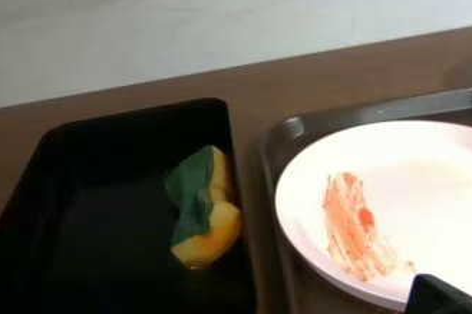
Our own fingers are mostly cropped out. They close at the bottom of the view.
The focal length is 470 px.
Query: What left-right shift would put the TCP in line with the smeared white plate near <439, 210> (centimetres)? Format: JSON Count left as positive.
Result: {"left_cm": -17.9}
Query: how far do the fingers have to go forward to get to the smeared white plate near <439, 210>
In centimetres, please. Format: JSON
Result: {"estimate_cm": 19.6}
